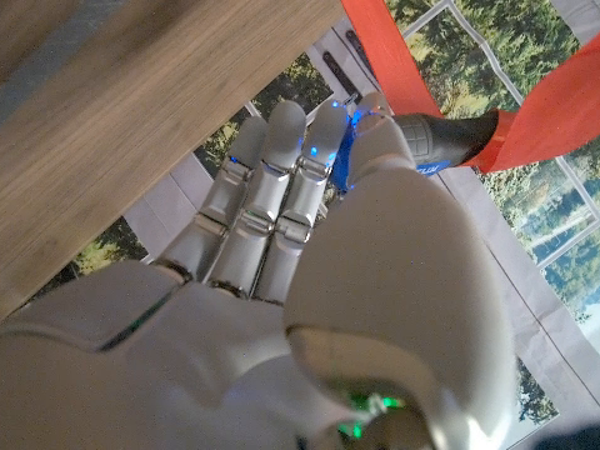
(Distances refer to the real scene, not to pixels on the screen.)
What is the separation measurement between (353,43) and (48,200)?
0.445m

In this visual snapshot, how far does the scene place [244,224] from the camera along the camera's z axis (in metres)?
0.113

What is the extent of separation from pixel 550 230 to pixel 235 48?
51.2 centimetres

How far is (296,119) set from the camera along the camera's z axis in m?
0.120

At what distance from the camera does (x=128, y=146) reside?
0.337 metres

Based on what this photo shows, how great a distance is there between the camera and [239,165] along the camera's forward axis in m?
0.122

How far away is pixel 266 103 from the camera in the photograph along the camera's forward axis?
45.2 cm

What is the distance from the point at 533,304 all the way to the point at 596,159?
226mm

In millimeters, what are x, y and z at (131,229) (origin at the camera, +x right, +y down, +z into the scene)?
(-276, 7, 470)

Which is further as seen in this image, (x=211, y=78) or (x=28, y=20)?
(x=211, y=78)

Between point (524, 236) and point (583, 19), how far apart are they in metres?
0.311

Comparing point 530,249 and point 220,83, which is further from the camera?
point 530,249

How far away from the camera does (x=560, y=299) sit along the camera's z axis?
1.377ft

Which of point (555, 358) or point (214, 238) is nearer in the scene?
point (214, 238)

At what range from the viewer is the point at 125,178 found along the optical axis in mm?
385

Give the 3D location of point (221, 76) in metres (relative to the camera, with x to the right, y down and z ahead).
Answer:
(-0.095, -0.168, 0.352)

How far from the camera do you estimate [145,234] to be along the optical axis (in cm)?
46.8

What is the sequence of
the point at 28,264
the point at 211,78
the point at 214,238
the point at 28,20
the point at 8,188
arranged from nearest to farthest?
the point at 214,238 → the point at 28,20 → the point at 8,188 → the point at 211,78 → the point at 28,264

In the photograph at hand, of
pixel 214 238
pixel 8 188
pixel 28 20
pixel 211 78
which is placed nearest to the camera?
pixel 214 238

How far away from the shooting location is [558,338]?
0.422 meters

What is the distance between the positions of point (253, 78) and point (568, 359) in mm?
632

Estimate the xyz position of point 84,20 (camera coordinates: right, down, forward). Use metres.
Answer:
(-0.145, -0.127, 0.197)

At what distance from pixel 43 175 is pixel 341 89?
1.259 feet
